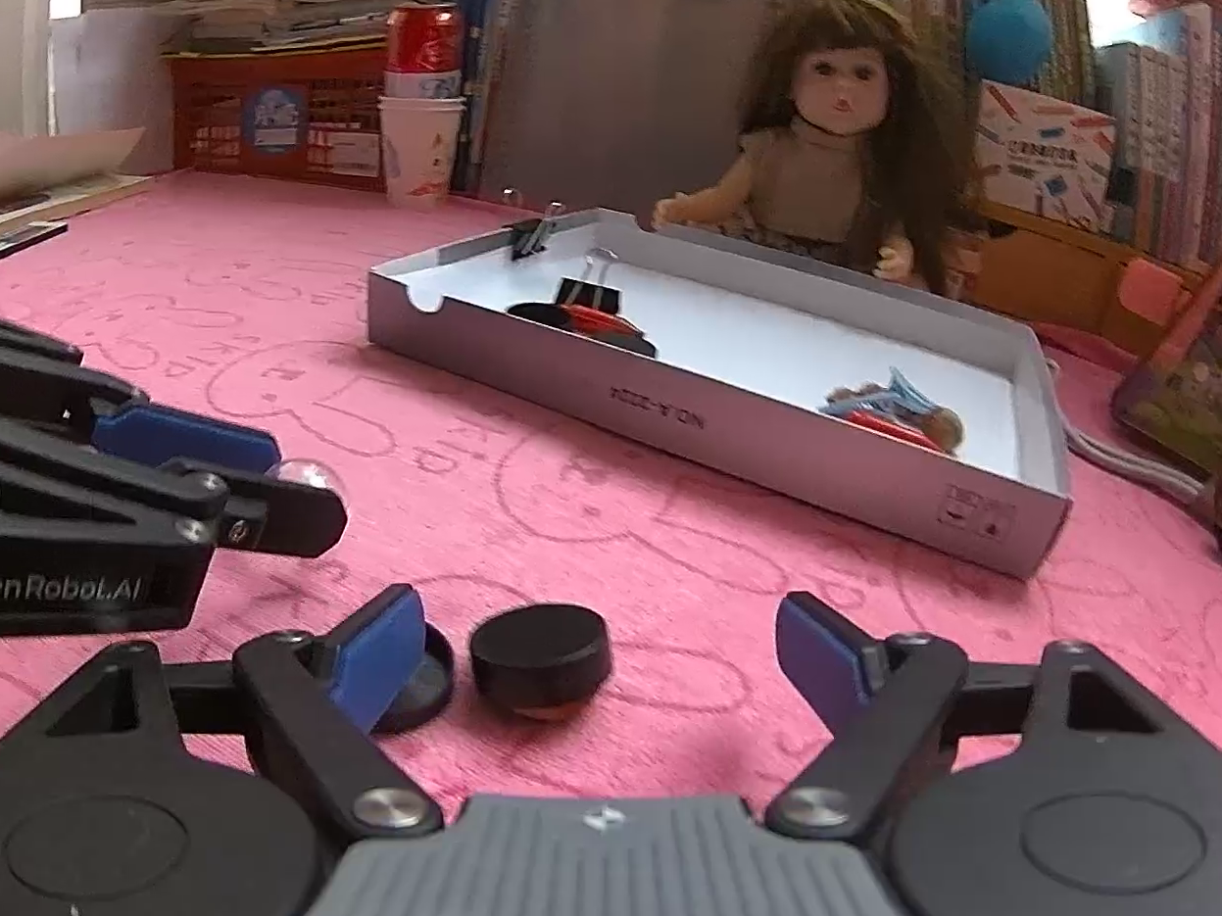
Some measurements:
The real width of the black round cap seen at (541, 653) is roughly 31 millimetres.
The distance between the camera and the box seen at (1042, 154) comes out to 473 millimetres.
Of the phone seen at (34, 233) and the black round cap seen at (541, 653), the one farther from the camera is the phone.
